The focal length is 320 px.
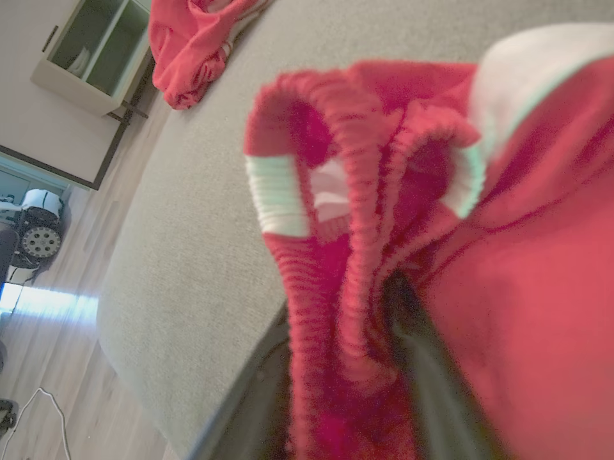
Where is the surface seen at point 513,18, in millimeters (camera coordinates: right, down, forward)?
(95, -99, 139)

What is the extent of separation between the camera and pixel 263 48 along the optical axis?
33.2 centimetres

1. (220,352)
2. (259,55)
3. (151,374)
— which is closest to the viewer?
(220,352)

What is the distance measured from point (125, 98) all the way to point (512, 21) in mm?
2228

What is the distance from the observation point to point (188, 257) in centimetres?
29.0

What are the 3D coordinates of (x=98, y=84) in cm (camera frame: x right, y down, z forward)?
(-112.4, -79.1, 188.8)

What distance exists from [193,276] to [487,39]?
0.841 feet

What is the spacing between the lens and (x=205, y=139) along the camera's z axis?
350 millimetres

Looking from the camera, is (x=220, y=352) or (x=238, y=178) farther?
(x=238, y=178)

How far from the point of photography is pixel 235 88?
1.115 ft

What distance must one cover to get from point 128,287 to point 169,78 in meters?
0.250

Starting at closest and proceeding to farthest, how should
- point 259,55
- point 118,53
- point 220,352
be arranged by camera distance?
point 220,352
point 259,55
point 118,53

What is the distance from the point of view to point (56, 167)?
1954 millimetres

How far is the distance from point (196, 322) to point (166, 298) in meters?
0.066

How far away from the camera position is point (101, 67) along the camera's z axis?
1.886 m

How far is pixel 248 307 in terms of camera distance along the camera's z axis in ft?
0.685

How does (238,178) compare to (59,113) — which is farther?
(59,113)

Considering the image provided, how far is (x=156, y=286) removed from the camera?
0.326 m

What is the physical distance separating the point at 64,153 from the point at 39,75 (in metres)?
0.410

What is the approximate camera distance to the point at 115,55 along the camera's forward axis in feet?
6.299

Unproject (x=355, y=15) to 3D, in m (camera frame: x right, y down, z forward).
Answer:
(0.036, -0.157, 0.238)

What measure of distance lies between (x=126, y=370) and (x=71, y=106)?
221.3 centimetres

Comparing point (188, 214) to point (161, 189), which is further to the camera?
point (161, 189)
